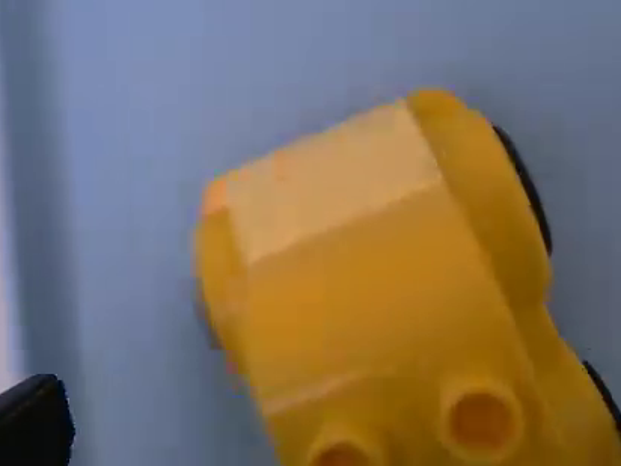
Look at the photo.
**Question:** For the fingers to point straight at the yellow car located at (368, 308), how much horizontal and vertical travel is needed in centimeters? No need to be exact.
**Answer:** right 0 and up 2

